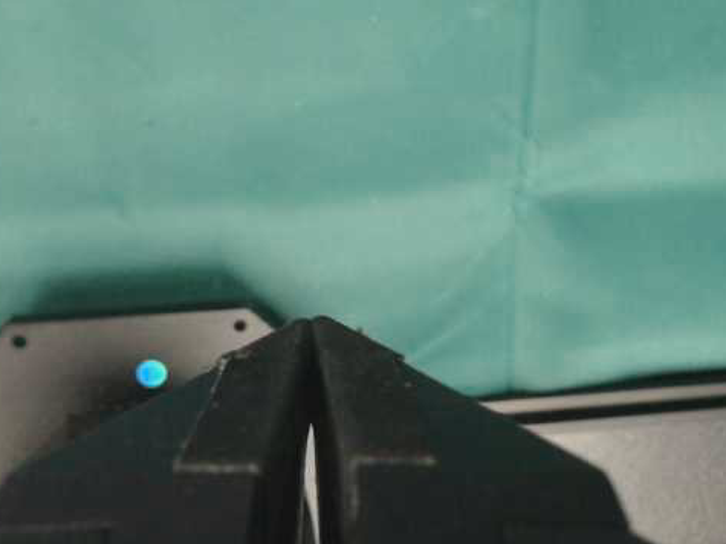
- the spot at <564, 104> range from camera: 362 millimetres
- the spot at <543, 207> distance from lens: 377 millimetres
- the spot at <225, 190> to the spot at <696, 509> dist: 264 millimetres
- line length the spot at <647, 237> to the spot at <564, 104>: 67 millimetres
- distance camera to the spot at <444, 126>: 356 millimetres
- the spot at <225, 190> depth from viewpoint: 348 millimetres
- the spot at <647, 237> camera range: 391 millimetres
